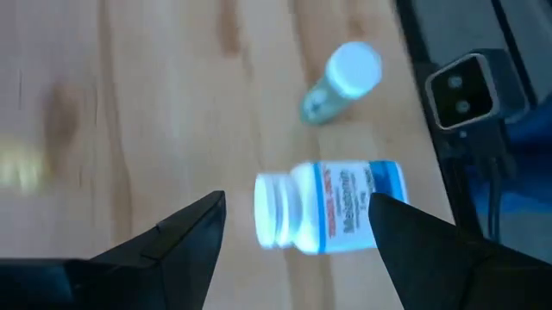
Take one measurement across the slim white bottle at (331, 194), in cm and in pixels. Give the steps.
Actual span ≈ 4.6 cm
Edge pixels: (331, 162), (331, 252)
Span in the image = 252 − 162 = 90 px
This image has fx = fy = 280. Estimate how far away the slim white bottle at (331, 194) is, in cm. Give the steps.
Depth = focal length × actual span ÷ span in the image = 280 × 4.6 ÷ 90 = 14.3 cm
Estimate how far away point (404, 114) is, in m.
0.22
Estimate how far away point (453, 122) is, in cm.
19.6
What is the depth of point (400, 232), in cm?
8.5
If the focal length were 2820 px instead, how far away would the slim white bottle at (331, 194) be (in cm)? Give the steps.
Depth = focal length × actual span ÷ span in the image = 2820 × 4.6 ÷ 90 = 144.1 cm
